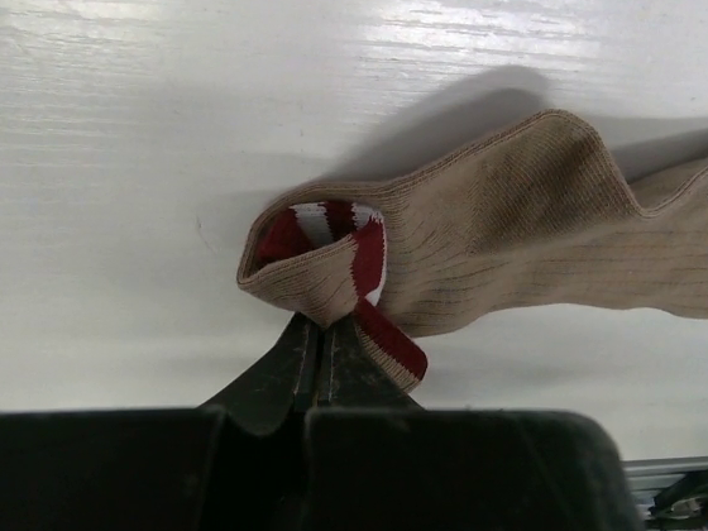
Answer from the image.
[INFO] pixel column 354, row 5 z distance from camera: 10 centimeters
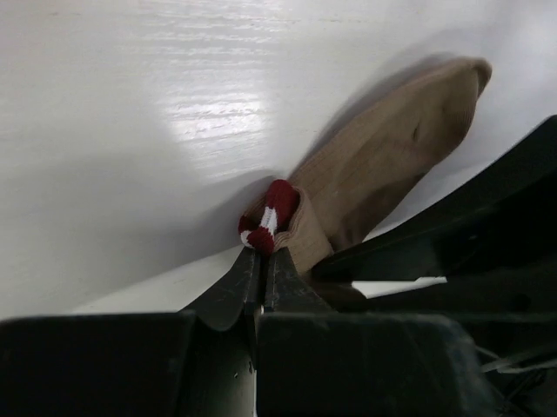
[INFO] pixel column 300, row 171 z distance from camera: 15 centimeters
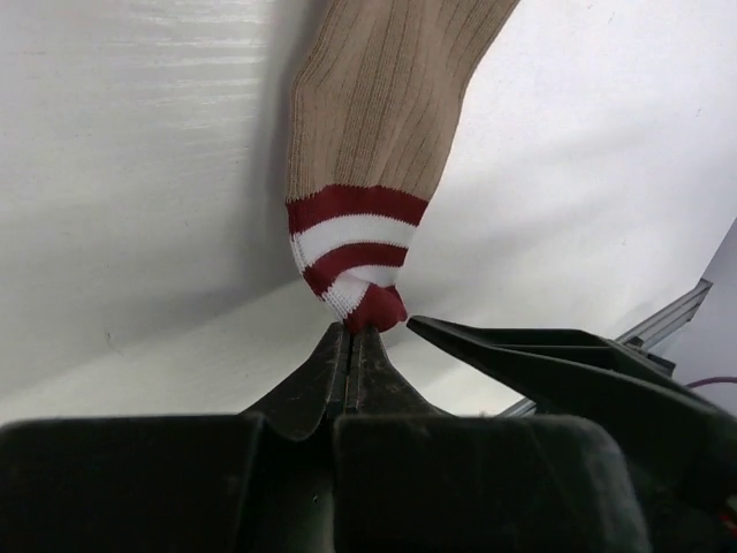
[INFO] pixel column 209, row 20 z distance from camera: 11 centimeters
